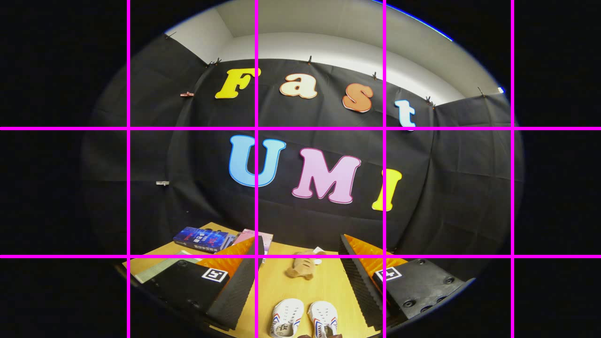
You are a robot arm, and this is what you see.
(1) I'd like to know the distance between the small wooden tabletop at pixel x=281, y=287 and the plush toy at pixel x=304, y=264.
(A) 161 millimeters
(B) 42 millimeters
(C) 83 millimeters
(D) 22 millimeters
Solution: (A) 161 millimeters
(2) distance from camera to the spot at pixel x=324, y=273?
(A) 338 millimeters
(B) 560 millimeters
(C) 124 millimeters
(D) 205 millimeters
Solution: (B) 560 millimeters
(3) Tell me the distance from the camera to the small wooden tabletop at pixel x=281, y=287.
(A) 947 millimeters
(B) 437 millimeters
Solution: (B) 437 millimeters
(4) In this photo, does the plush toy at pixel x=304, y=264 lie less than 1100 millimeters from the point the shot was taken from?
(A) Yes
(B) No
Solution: (A) Yes
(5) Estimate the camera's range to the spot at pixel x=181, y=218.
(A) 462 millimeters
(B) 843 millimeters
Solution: (B) 843 millimeters
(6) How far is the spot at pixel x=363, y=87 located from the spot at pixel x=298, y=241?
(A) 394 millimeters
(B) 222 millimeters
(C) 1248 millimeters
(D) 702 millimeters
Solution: (C) 1248 millimeters
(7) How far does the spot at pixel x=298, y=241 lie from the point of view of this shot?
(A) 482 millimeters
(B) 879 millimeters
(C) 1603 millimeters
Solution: (B) 879 millimeters
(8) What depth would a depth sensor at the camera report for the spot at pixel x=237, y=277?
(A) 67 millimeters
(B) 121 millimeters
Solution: (A) 67 millimeters
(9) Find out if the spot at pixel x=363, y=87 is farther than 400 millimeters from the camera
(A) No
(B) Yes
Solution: (B) Yes
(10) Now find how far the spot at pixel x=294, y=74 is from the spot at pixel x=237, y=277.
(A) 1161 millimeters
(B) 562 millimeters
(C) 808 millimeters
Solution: (A) 1161 millimeters
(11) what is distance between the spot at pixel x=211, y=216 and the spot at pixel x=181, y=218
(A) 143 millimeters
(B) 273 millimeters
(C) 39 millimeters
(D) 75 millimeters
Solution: (B) 273 millimeters
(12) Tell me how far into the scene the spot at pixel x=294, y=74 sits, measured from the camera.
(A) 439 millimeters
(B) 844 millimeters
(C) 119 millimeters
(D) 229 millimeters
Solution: (B) 844 millimeters
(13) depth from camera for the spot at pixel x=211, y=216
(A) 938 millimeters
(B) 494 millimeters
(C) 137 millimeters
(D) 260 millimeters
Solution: (A) 938 millimeters
